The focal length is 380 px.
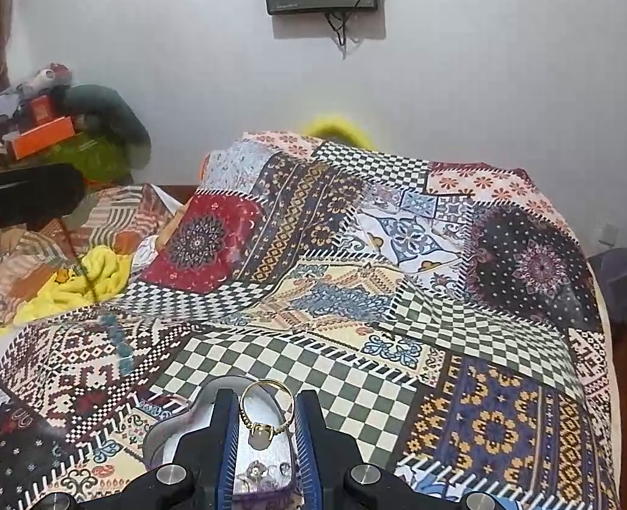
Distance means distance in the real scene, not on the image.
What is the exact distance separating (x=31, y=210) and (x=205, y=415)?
0.201 metres

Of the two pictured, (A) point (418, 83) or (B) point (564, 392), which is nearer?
(B) point (564, 392)

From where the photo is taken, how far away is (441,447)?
0.244m

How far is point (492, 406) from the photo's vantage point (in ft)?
0.906

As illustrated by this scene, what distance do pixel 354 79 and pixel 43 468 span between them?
4.669ft

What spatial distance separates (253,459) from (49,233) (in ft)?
3.844

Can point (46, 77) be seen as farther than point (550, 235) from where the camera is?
Yes

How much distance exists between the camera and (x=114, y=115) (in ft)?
4.733

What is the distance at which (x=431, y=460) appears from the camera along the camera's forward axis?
0.774ft

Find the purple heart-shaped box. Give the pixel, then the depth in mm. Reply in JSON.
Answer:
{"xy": [261, 484], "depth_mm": 192}

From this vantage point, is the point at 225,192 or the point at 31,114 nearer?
the point at 225,192

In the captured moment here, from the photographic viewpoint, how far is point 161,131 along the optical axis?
161.4 cm

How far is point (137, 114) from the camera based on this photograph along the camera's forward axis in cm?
158.0

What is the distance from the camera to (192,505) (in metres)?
0.061

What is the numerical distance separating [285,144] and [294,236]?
0.875 feet

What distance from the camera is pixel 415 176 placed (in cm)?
77.4

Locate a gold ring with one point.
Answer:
(265,411)

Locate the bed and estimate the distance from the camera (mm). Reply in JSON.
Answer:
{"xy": [487, 419], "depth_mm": 265}

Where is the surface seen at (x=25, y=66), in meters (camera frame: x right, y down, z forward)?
(-1.575, -1.191, 1.516)

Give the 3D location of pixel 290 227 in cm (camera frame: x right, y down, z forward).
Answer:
(-3.8, -4.5, 62.8)
